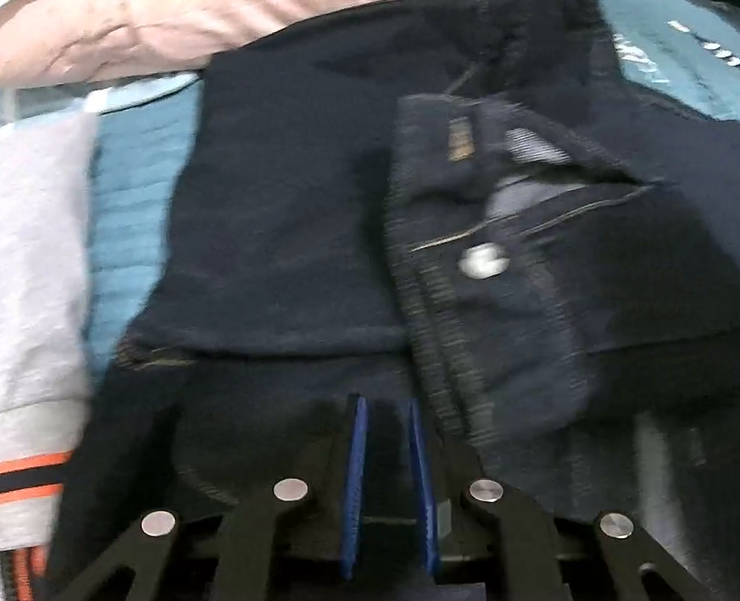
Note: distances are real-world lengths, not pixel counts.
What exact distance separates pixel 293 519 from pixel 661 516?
0.440 ft

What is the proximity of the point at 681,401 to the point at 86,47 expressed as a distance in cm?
37.7

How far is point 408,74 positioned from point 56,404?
238 millimetres

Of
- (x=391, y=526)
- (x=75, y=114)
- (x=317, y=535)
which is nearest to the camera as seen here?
(x=317, y=535)

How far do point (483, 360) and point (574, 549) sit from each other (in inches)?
3.08

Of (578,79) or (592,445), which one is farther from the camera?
(578,79)

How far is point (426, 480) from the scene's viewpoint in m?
0.082

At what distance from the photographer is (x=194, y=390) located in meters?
0.143

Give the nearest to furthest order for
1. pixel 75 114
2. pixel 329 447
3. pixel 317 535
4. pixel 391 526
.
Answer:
pixel 317 535 < pixel 329 447 < pixel 391 526 < pixel 75 114

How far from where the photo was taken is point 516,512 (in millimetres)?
68

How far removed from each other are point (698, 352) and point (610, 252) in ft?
0.182

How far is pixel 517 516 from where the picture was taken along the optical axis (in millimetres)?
66

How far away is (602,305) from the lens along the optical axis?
0.142 metres

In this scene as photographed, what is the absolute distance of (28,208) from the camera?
0.146 metres

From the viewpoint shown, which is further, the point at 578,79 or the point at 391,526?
the point at 578,79

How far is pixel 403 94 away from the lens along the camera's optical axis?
0.731 feet

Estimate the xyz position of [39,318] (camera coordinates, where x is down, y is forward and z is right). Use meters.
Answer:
(0.007, 0.131, -0.129)

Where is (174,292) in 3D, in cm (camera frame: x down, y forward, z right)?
(-0.3, 15.9, -7.8)

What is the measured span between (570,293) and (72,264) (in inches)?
7.90

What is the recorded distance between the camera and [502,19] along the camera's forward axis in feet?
0.684

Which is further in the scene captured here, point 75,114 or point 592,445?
point 75,114

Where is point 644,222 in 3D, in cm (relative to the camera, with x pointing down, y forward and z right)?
(-3.3, 15.3, 11.5)

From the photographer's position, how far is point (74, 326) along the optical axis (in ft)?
0.476
